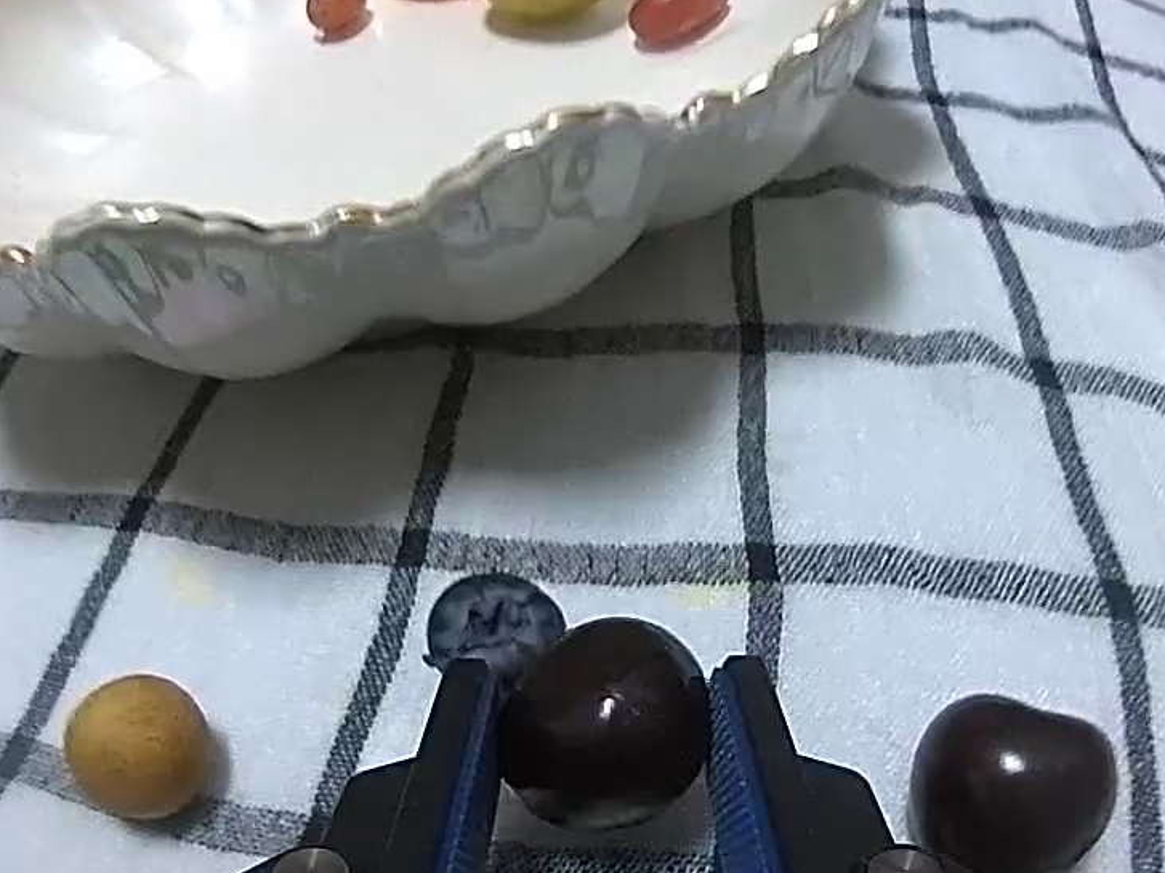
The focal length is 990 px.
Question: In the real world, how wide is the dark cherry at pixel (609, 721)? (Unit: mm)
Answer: 27

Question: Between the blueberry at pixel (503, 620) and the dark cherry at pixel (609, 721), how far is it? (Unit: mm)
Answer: 39

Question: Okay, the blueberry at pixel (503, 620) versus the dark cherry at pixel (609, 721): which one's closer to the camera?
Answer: dark cherry

